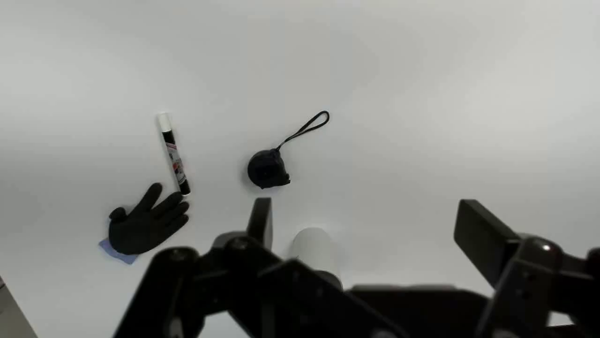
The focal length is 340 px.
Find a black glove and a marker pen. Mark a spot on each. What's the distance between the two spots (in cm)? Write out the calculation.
Black glove: at (140, 227), depth ≈ 61.6 cm
Marker pen: at (175, 154), depth ≈ 56.9 cm
Gap across the image ≈ 15.1 cm
Depth gap = 61.6 - 56.9 = 4.7 cm
Distance = sqrt(gap across the image^2 + depth gap^2) = sqrt(15.1^2 + 4.7^2) = 15.8 cm
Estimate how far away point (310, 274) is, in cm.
9.3
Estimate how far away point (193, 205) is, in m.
0.624
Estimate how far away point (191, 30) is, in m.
0.502
